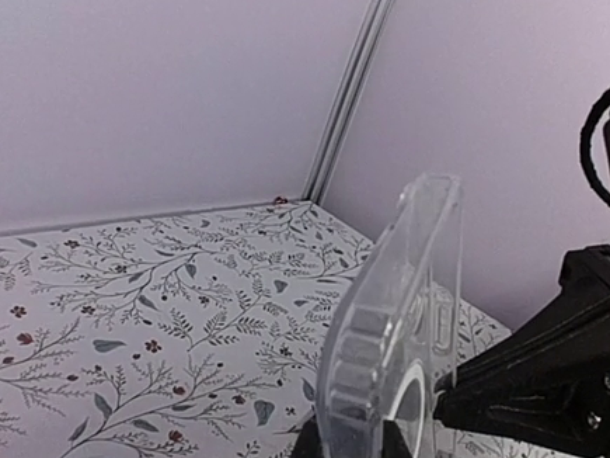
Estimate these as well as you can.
> Is point (558, 33) in front of point (473, 283), as seen from the camera? Yes or no?
Yes
> Camera distance of point (91, 302) (cm)? No need to be exact. Answer in a sentence.
Point (91, 302) is at a depth of 47 cm.
> Say the depth of point (198, 31). Answer in cm. No need to be exact. Answer in a sentence.
In this image, the depth of point (198, 31) is roughly 60 cm.
> Which has more distance from the camera: point (603, 332) or point (303, 10)? Answer in a sentence.
Comparing how far point (303, 10) and point (603, 332) are from the camera, the farther is point (303, 10).
> Calculate the distance from point (198, 31) to point (473, 283). Answer in cm. No need to be exact. Answer in a sentence.
Measured point to point, point (198, 31) and point (473, 283) are 59 cm apart.
> How far does point (91, 302) sit from point (303, 10) (cm)? No need to be exact. Answer in a sentence.
The 3D distance between point (303, 10) and point (91, 302) comes to 55 cm.
> If I drew a straight line from point (579, 89) to point (603, 332), how long would it be (cm)? No need to be exact. Answer in a sentence.
The distance separating point (579, 89) and point (603, 332) is roughly 63 cm.
